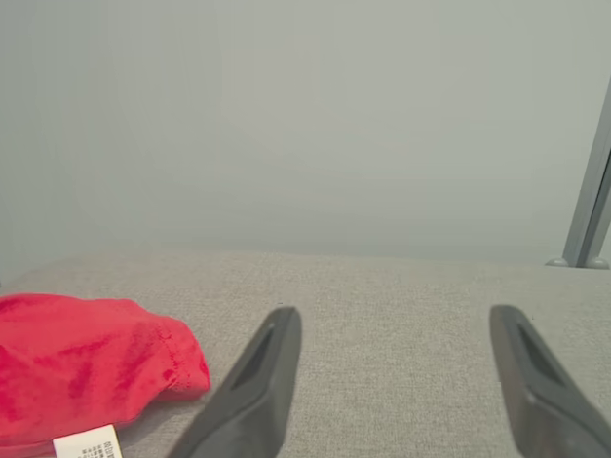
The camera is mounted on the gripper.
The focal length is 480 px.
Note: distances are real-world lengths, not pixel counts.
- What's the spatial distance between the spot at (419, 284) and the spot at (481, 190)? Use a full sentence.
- Between the spot at (419, 284) and the spot at (481, 190), the distance is 355 mm.
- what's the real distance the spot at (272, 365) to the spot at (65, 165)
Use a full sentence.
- The spot at (65, 165) lies at a distance from the spot at (272, 365) of about 799 mm.
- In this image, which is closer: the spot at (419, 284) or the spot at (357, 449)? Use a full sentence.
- Of the spot at (419, 284) and the spot at (357, 449), the shallower in depth is the spot at (357, 449).
